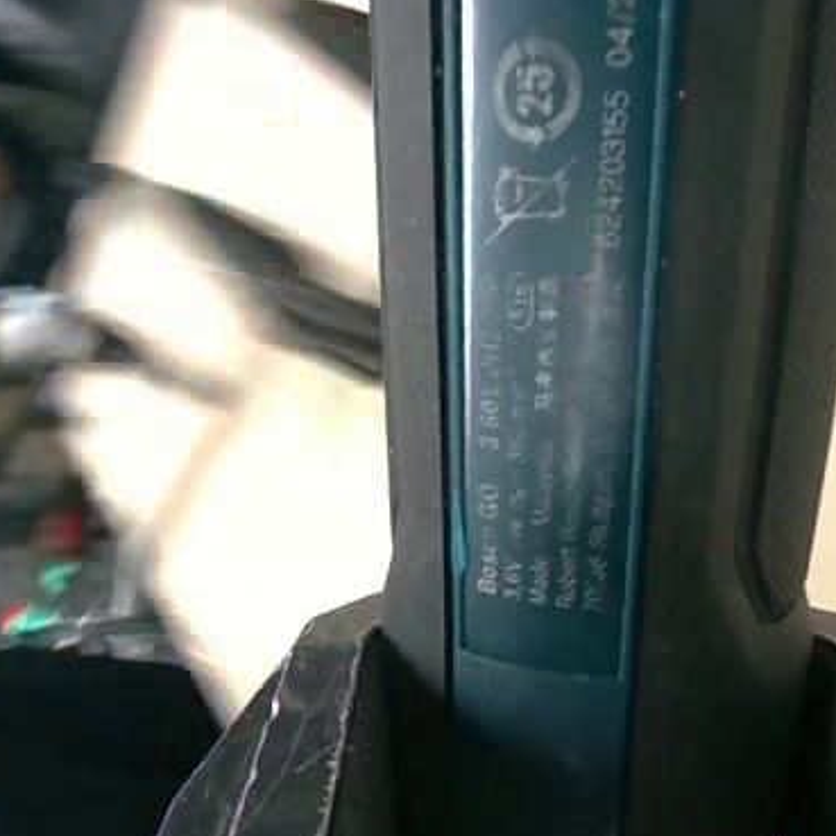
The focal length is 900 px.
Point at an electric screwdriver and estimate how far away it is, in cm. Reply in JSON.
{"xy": [624, 164], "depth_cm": 5.6}
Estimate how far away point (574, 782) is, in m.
0.069
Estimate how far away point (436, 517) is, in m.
0.066
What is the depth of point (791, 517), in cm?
6.4
